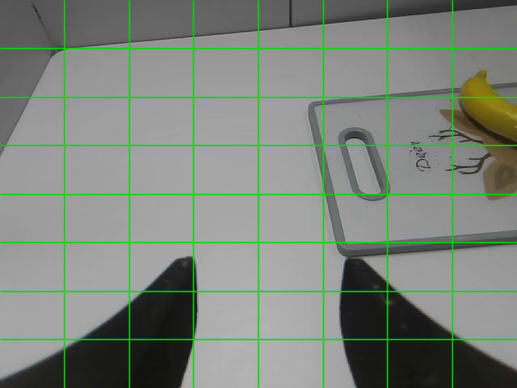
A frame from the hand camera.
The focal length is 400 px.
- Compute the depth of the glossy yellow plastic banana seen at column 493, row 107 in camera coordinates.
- roughly 17.5 in
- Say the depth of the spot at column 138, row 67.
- roughly 24.1 in
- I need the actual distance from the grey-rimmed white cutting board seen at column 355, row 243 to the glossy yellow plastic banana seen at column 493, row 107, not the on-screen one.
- roughly 9.0 in
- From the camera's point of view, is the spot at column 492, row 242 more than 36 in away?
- nope
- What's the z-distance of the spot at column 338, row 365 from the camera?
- roughly 12.5 in
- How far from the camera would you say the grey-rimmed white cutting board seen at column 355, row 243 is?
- roughly 14.9 in
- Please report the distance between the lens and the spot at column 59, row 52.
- roughly 25.8 in
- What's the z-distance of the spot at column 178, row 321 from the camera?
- roughly 3.9 in
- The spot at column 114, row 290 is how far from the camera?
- roughly 14.7 in
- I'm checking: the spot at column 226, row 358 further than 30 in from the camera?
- nope
